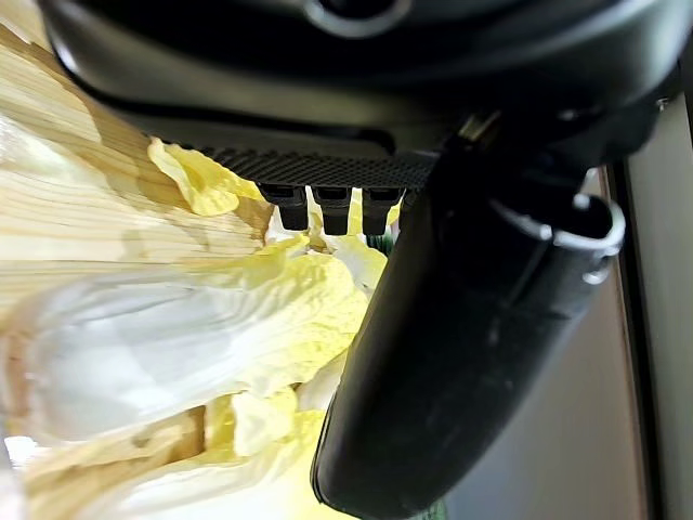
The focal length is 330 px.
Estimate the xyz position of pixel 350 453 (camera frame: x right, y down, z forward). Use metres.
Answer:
(-0.003, 0.040, 0.074)

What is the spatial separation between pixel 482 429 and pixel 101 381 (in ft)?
0.44

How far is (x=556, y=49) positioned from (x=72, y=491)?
0.624 ft

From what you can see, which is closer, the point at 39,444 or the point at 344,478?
the point at 344,478

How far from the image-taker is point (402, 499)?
81 mm

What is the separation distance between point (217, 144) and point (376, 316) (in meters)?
0.04

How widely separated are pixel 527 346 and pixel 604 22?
44 millimetres

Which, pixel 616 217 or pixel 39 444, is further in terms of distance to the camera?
pixel 39 444

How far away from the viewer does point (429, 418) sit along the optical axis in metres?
0.07

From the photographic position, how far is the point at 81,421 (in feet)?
0.38

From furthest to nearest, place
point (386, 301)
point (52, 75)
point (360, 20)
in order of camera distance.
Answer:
point (52, 75)
point (386, 301)
point (360, 20)

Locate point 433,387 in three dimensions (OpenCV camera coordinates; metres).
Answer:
(0.013, 0.021, 0.061)

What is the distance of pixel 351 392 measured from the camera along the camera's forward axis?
2.72 inches

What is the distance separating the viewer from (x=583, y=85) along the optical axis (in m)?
0.04

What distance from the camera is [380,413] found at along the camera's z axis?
2.57 inches

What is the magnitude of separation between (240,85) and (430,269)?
1.52 inches

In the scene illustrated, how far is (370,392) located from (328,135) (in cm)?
4.8

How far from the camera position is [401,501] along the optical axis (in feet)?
0.27

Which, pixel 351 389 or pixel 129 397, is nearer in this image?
pixel 351 389

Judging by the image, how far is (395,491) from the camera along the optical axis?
0.260 ft

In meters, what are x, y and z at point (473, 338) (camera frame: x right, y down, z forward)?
(0.018, 0.011, 0.055)

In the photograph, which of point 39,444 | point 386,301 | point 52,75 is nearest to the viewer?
point 386,301

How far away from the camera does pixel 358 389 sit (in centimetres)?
6.7
